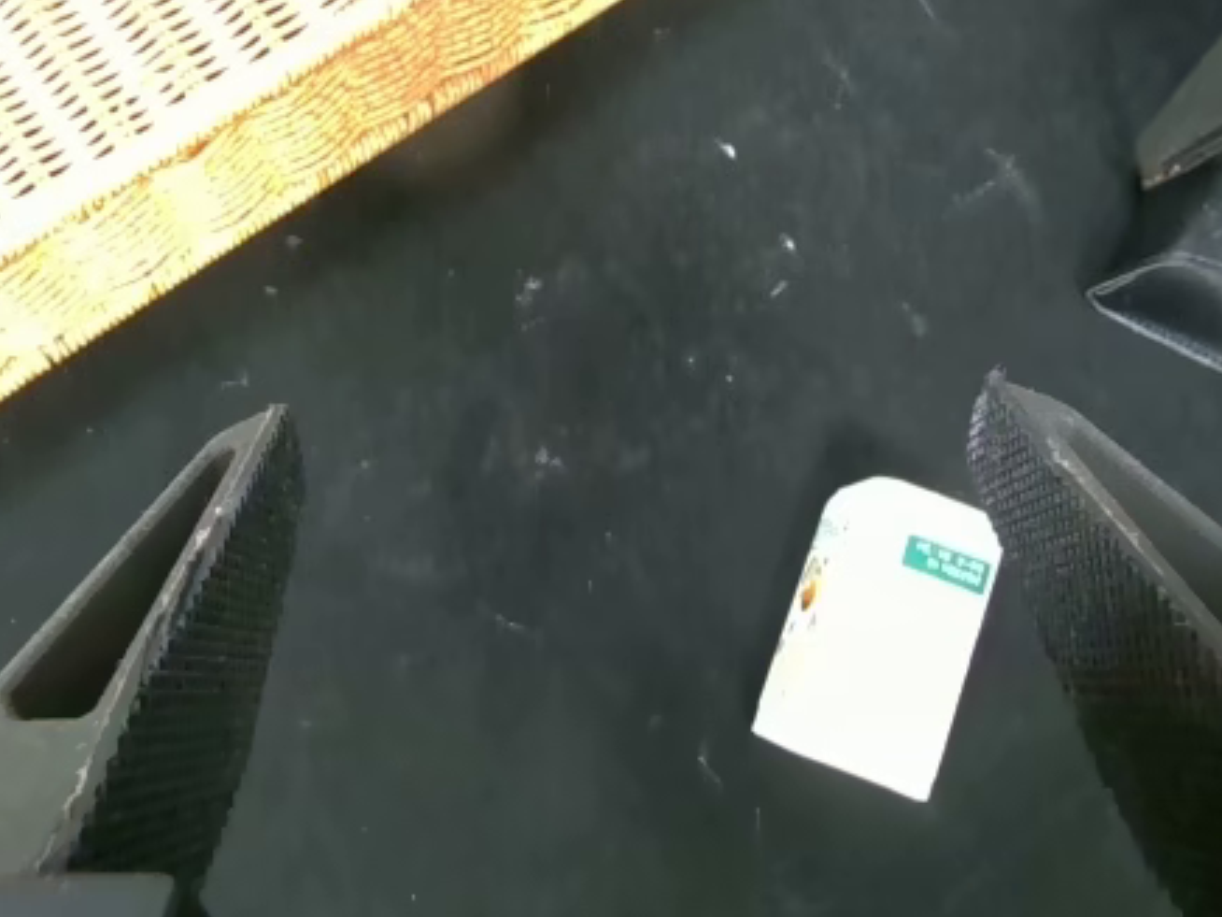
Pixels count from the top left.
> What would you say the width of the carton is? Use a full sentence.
Measured across, the carton comes to 52 millimeters.
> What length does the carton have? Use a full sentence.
The longest side of the carton is approximately 78 millimeters.
